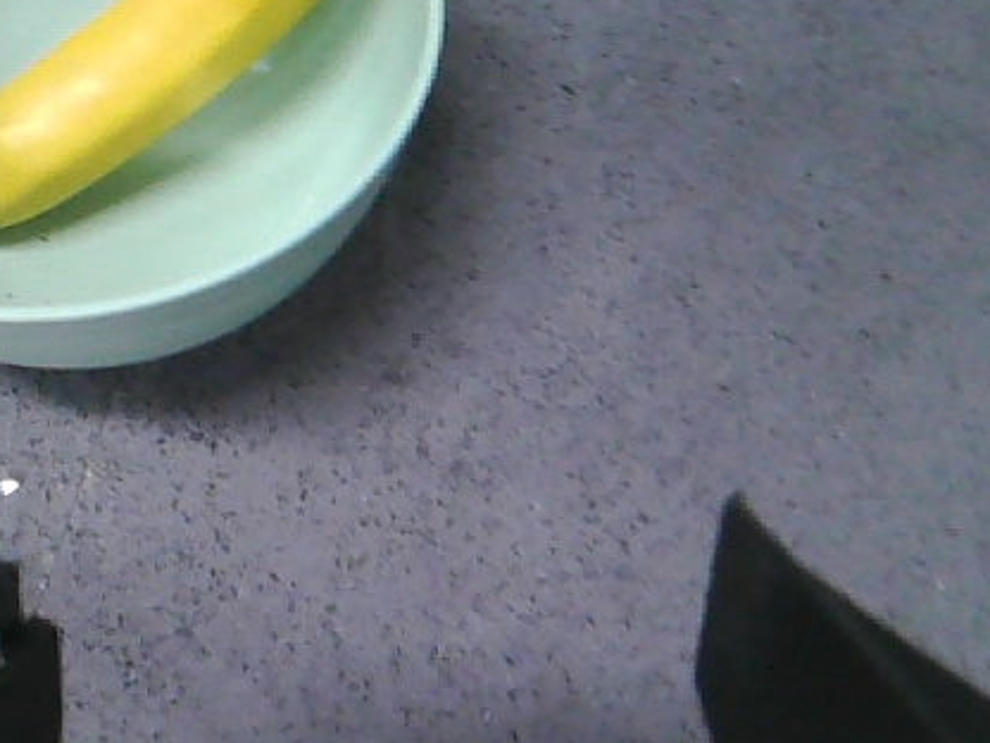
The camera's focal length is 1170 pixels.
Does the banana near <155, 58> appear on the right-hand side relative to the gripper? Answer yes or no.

No.

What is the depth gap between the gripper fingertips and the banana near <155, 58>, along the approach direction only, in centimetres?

The banana near <155, 58>: 25 centimetres.

